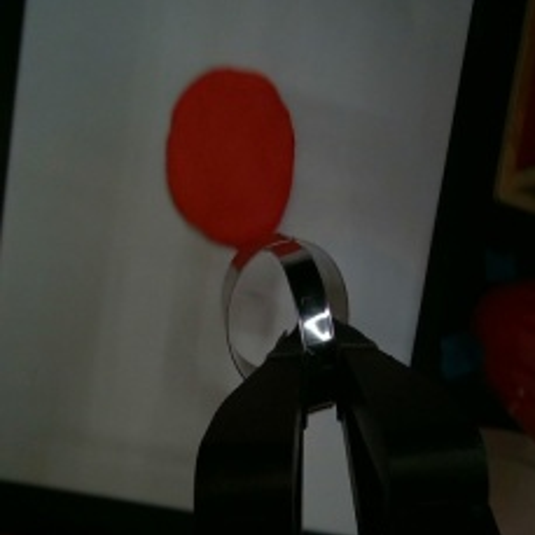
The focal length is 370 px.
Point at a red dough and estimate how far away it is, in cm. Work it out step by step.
Position in the image: (232, 139)
Endpoints: (167, 148), (294, 166)
Size in the image = √((294 - 167)² + (166 - 148)²) = 128 px
Actual size ≈ 8.0 cm
Distance from the camera = focal length × actual size / size in the image = 370 × 8.0 / 128 = 23.1 cm
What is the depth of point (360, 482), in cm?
10.8
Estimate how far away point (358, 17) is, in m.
0.25
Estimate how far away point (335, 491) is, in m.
0.26
